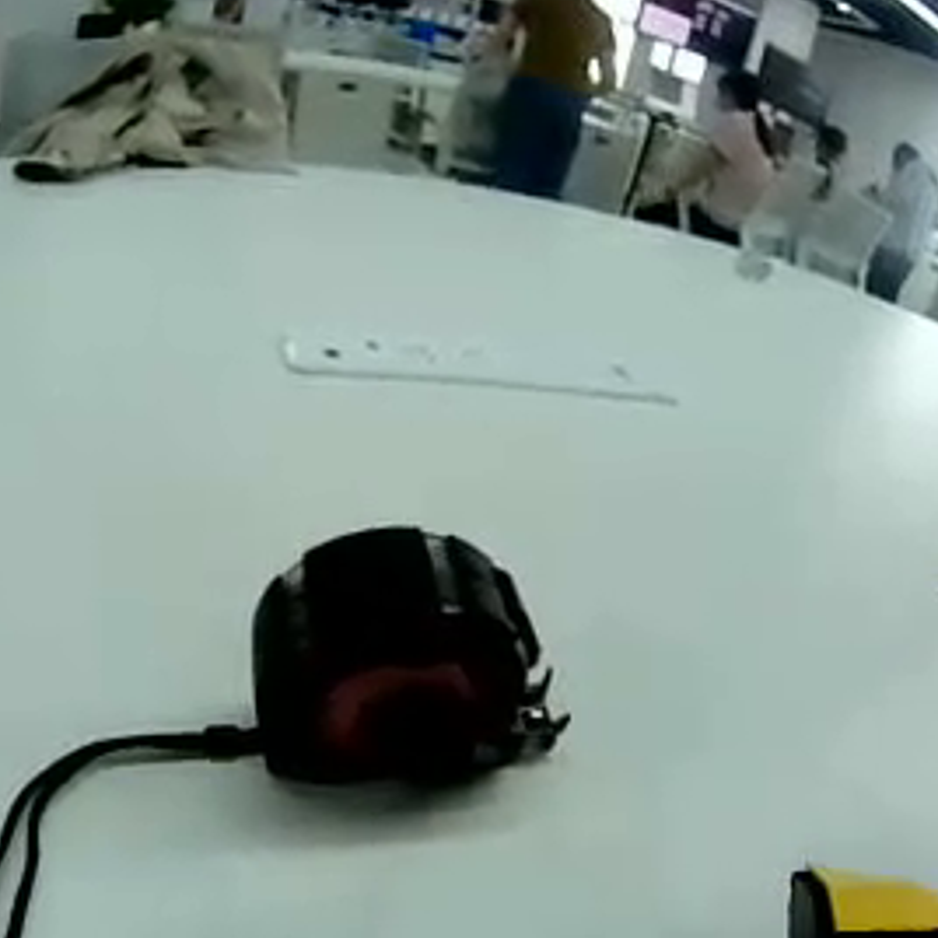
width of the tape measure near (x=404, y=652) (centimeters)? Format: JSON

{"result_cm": 8.7}

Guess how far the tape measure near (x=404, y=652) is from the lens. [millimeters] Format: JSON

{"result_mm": 199}

